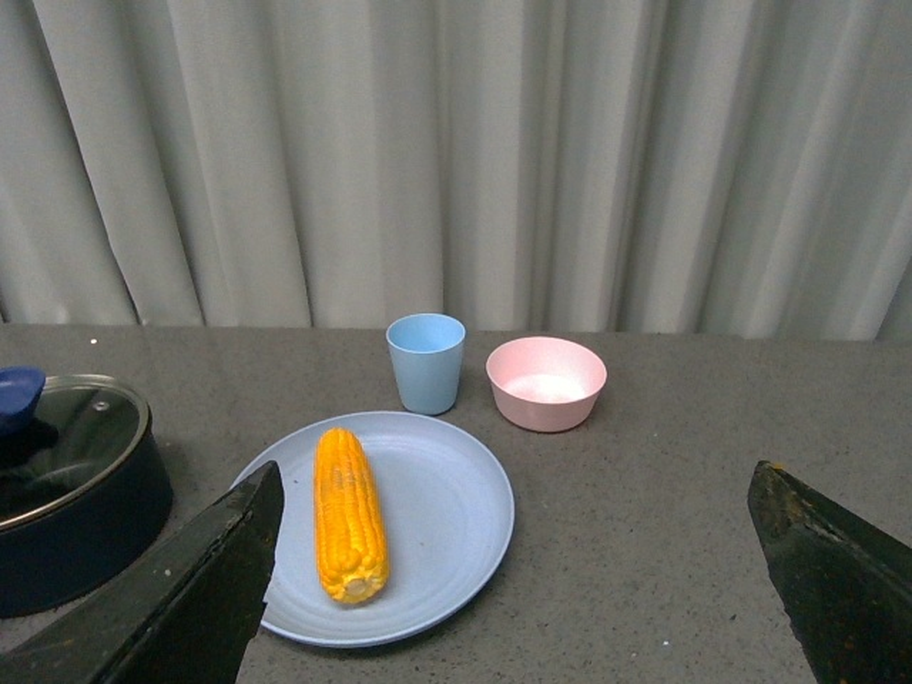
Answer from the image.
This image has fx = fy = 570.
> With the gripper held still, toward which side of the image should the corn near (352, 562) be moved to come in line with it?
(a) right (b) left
(a) right
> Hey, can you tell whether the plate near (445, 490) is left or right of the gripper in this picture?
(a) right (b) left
(b) left
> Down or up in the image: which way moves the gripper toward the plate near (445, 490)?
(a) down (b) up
(a) down
